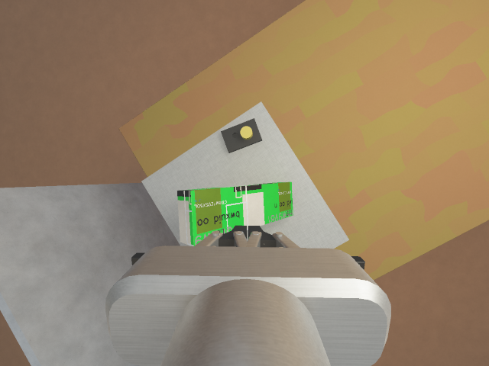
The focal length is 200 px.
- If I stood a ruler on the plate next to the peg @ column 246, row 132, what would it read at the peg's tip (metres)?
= 0.018
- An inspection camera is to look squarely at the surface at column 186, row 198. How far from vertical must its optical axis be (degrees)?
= 39
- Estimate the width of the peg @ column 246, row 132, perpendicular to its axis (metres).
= 0.028
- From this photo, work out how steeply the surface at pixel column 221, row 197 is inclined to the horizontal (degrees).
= 51
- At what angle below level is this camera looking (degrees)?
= 84
